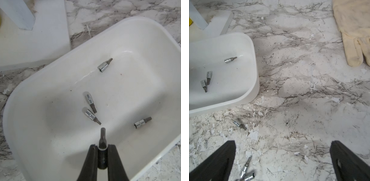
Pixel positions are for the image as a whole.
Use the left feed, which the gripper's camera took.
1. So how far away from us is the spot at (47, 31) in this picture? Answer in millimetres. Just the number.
203
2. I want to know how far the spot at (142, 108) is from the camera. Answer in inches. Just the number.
7.2
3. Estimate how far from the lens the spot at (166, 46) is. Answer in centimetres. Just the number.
14.4
